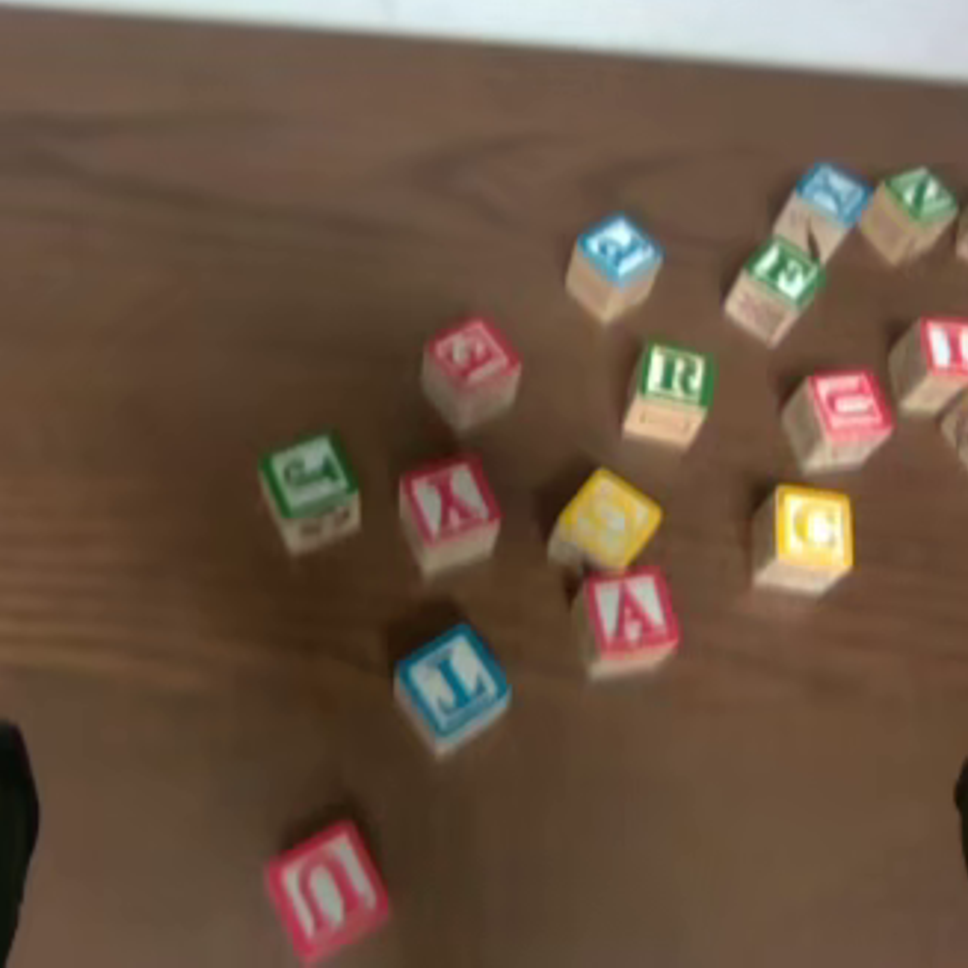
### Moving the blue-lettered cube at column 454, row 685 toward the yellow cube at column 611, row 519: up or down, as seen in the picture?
up

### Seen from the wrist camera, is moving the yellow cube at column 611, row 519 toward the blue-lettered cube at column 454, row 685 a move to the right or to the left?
left

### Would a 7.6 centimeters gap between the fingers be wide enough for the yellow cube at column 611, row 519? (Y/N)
Y

